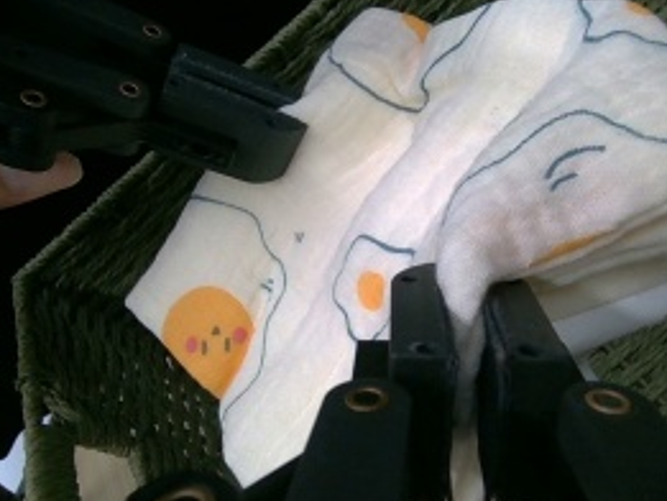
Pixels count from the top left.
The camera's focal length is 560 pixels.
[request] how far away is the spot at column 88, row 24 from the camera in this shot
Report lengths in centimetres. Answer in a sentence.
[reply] Measured from the camera, the spot at column 88, row 24 is 16.2 cm away.
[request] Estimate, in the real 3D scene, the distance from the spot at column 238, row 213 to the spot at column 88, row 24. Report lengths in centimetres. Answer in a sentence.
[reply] In the real scene, the spot at column 238, row 213 and the spot at column 88, row 24 are separated by 6.6 cm, point to point.
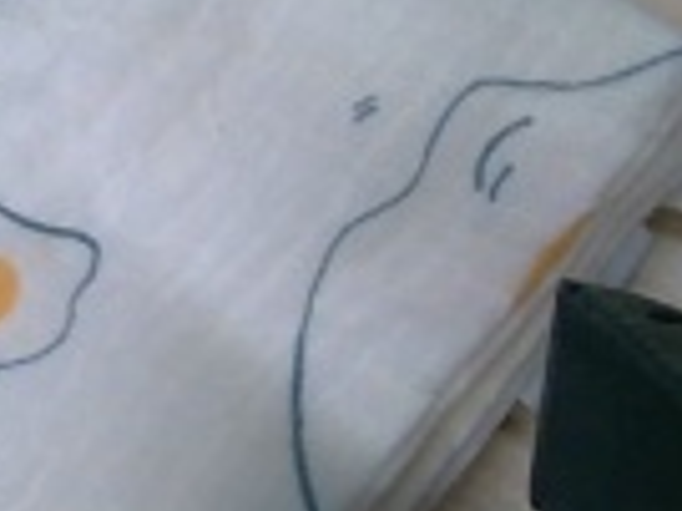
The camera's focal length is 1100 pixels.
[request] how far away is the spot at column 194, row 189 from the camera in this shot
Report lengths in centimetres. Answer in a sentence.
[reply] Measured from the camera, the spot at column 194, row 189 is 15.1 cm away.
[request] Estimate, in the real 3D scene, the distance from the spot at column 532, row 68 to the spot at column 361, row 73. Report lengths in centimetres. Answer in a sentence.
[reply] In the real scene, the spot at column 532, row 68 and the spot at column 361, row 73 are separated by 2.2 cm, point to point.
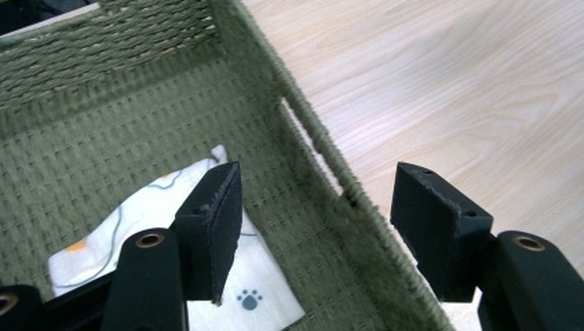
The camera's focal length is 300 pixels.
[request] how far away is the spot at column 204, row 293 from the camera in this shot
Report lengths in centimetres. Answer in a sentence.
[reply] Measured from the camera, the spot at column 204, row 293 is 7.4 cm away.
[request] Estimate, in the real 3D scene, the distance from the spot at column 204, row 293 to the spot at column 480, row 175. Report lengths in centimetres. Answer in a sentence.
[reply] In the real scene, the spot at column 204, row 293 and the spot at column 480, row 175 are separated by 29.3 cm, point to point.
